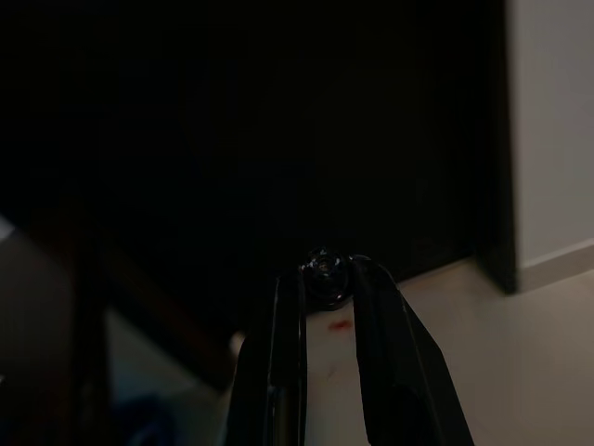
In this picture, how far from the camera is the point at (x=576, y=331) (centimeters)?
81.9 centimeters
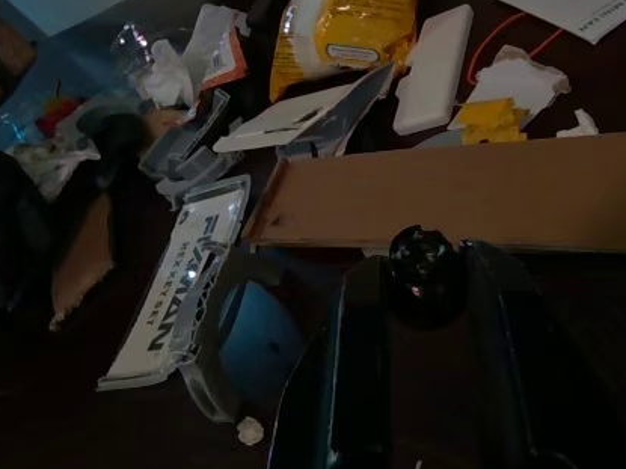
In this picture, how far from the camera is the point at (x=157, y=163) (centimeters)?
44.3 centimeters
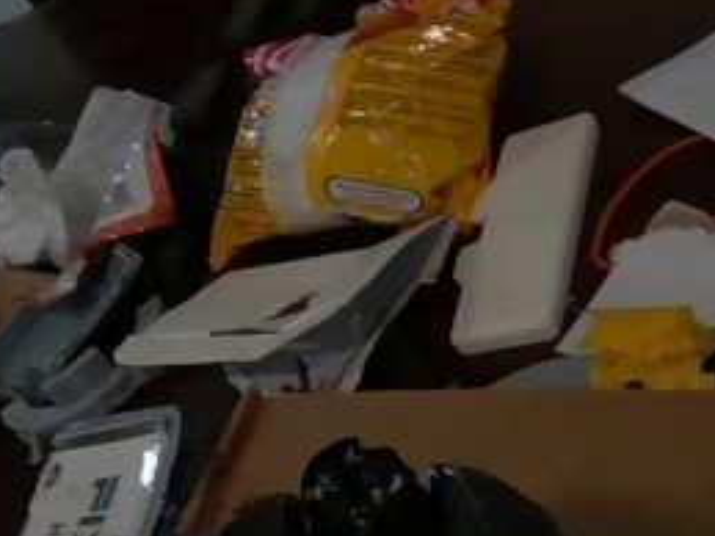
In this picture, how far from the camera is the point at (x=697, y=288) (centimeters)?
26.3 centimeters
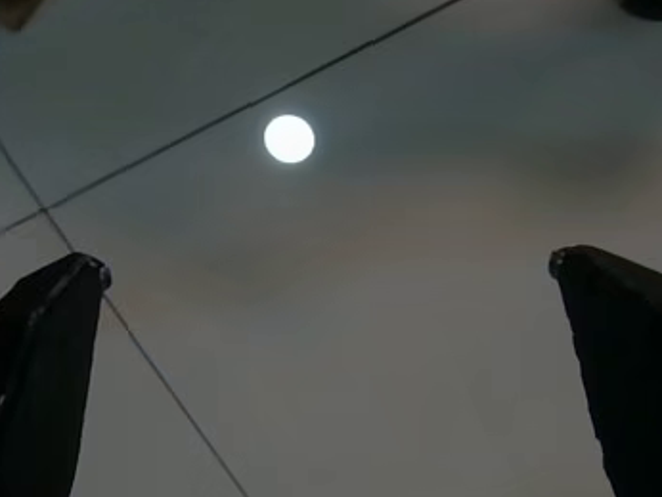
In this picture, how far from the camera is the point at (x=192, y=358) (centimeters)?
82.9 centimeters
